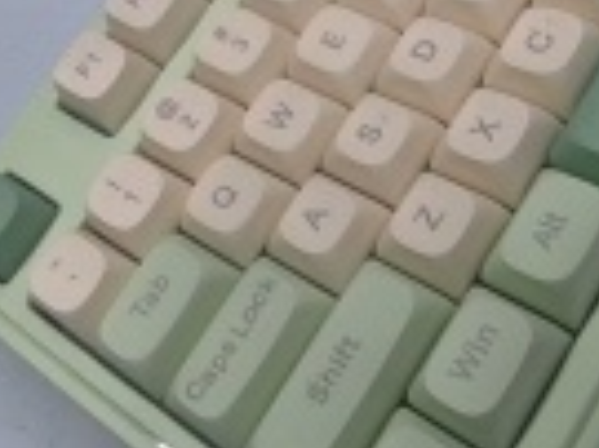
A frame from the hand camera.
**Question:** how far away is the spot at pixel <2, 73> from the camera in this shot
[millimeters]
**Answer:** 273 mm

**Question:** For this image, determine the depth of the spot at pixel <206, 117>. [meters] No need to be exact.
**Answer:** 0.19 m

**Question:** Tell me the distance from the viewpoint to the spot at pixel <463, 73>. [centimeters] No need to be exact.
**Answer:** 18 cm

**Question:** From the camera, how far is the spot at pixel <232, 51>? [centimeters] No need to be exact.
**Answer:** 19 cm

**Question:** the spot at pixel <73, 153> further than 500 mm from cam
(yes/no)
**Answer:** no

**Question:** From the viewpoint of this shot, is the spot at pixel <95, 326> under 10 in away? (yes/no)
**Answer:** yes

